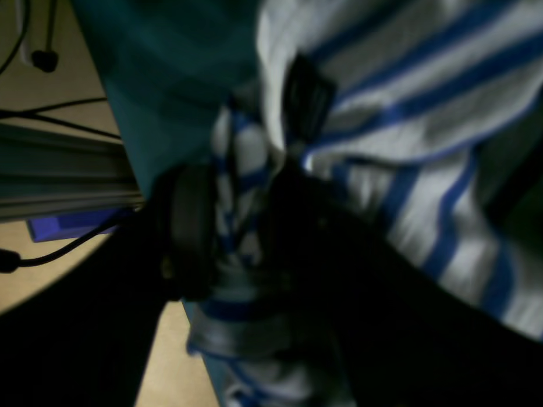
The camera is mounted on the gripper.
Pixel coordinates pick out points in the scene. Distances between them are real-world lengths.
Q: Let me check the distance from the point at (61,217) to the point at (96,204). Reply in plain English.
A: I get 1.8 in.
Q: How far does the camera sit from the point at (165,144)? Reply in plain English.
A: Maybe 7.8 in.
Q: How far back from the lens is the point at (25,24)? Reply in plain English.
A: The depth is 44.0 in.
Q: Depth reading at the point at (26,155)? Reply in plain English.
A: The point at (26,155) sits about 8.8 in away.
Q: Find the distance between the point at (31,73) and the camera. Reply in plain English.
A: Estimated at 44.7 in.
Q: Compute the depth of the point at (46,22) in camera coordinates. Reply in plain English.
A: Looks like 43.4 in.
